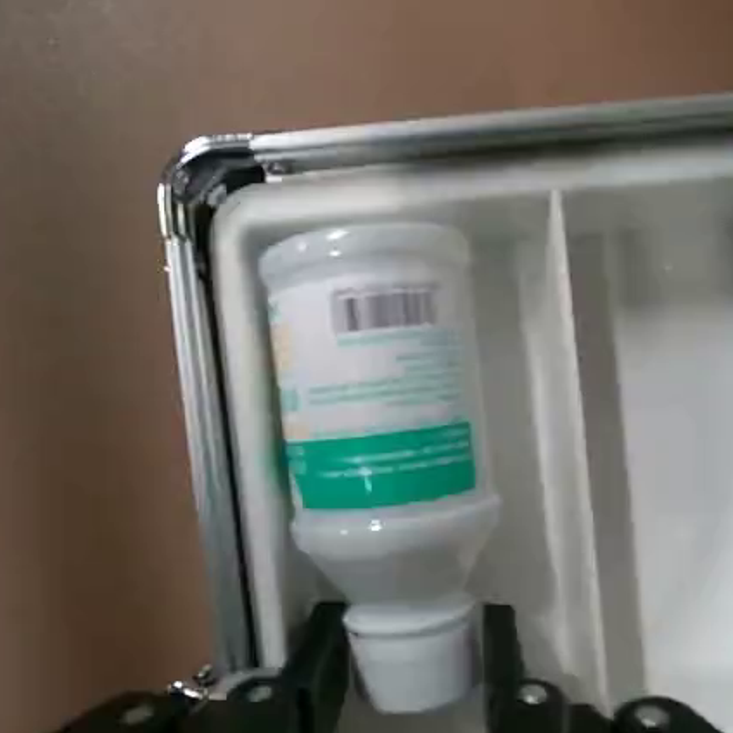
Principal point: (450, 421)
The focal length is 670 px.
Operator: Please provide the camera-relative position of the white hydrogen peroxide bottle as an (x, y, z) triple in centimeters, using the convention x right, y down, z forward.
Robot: (-1.5, -2.3, 12.7)
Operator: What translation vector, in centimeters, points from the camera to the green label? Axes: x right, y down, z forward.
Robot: (-0.6, 0.8, 12.9)
